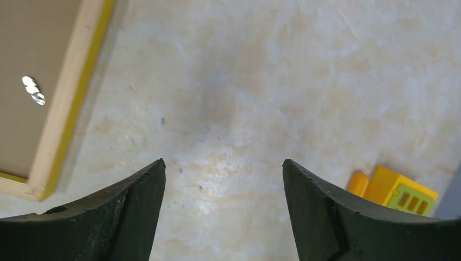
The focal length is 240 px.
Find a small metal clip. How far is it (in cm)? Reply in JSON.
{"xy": [29, 81], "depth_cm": 20.6}
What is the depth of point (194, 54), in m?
0.23
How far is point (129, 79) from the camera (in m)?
0.23
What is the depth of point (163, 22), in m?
0.22
